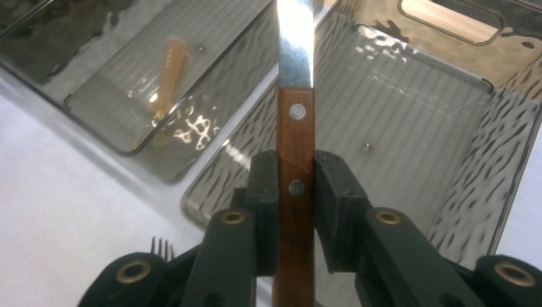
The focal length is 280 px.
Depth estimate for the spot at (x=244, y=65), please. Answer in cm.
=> 22.7 cm
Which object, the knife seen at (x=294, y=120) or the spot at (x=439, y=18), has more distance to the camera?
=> The spot at (x=439, y=18)
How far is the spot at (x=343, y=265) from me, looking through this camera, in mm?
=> 72 mm
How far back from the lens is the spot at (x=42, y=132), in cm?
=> 26.2 cm
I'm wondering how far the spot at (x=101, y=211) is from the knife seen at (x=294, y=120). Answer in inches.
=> 8.6 in
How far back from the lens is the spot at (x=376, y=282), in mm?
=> 62 mm
